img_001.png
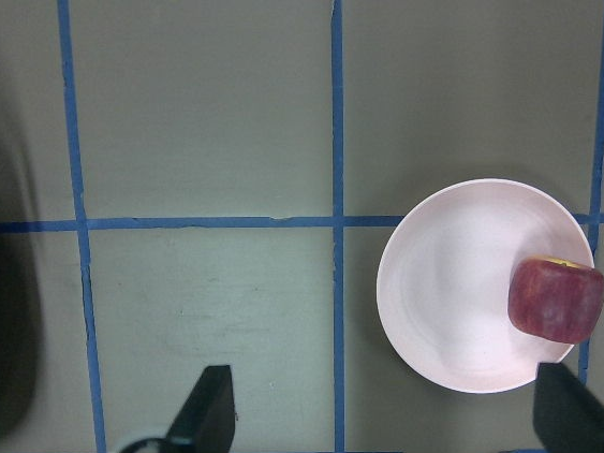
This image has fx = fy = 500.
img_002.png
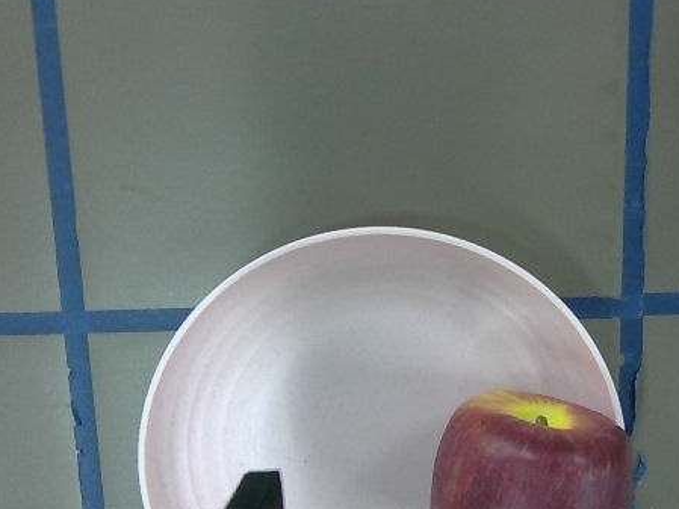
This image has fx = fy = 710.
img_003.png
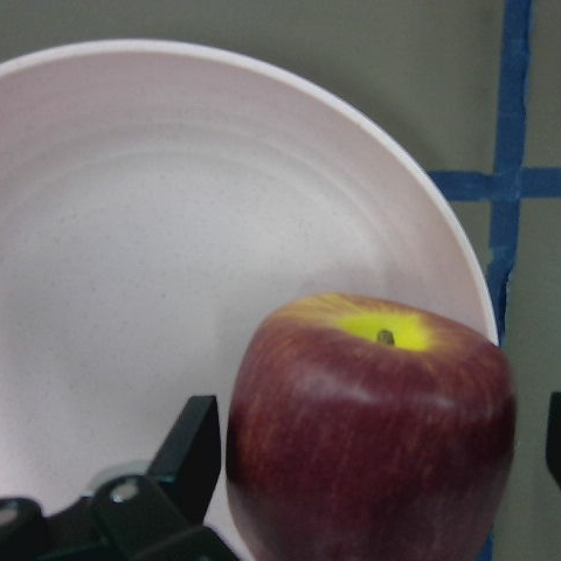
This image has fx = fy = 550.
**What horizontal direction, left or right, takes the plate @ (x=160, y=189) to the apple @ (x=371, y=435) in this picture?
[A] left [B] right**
[B]

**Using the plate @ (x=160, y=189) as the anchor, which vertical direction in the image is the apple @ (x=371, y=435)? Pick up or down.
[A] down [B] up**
[A]

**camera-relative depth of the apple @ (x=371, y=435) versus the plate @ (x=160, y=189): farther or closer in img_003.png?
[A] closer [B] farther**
[A]

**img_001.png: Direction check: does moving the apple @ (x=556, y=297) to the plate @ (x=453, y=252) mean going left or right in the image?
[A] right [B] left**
[B]

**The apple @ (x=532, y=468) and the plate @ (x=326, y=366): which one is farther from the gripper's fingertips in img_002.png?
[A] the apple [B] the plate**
[B]

